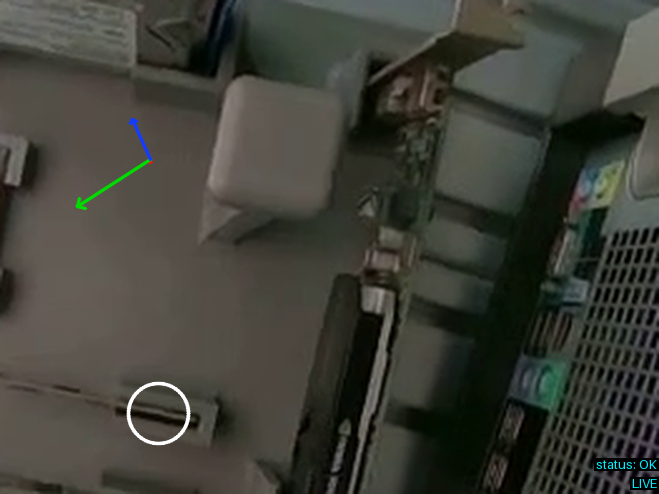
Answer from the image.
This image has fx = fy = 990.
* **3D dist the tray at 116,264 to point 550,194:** 6.2 in
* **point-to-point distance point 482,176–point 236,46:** 4.4 in
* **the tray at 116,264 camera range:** 13.9 in
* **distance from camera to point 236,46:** 13.1 in
